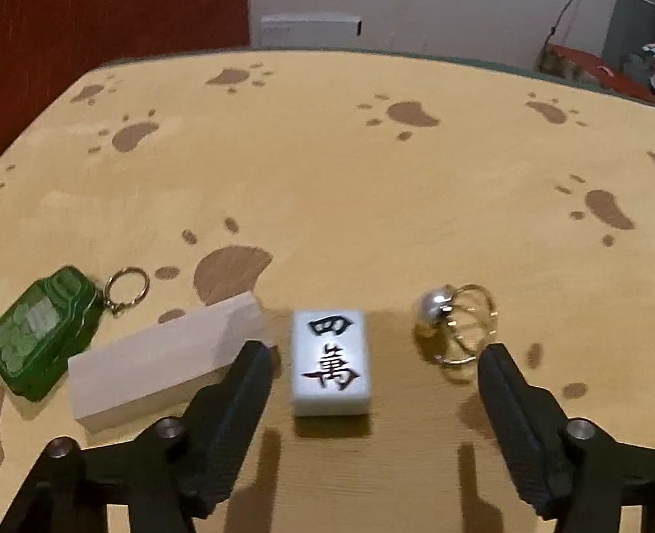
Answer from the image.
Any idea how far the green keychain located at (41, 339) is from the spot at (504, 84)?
16.8 inches
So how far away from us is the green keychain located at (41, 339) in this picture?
5.6 inches
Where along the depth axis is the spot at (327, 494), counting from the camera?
5.0 inches
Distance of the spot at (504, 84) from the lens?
13.7 inches
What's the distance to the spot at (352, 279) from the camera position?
7.5 inches
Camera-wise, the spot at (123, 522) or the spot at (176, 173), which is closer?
The spot at (123, 522)
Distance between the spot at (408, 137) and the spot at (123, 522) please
11.0 inches
